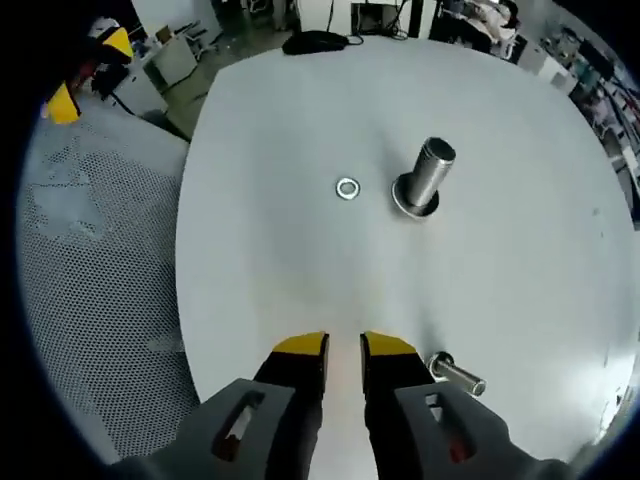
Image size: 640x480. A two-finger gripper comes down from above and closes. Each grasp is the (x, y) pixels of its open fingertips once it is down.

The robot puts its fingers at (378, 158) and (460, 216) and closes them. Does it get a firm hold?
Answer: Yes

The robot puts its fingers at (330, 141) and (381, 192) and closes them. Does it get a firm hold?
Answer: No

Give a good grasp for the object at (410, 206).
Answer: [[396, 152], [452, 210]]

